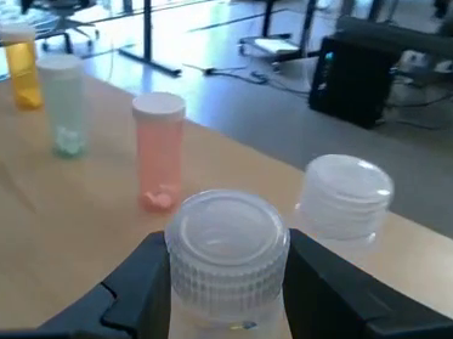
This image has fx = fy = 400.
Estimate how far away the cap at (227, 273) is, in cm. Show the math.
True size ~ 3.4 cm
Endpoints: (227, 191), (227, 320)
Apparent size = 320 - 191 = 129 px
Distance = focal length * true size / apparent size = 400 * 3.4 / 129 = 10.5 cm
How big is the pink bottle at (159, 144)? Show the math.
True size ~ 6.3 cm
Endpoints: (159, 92), (159, 210)
Apparent size = 210 - 92 = 118 px
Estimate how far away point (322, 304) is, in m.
0.07
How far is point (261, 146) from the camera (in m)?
2.35
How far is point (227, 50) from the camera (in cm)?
376.9
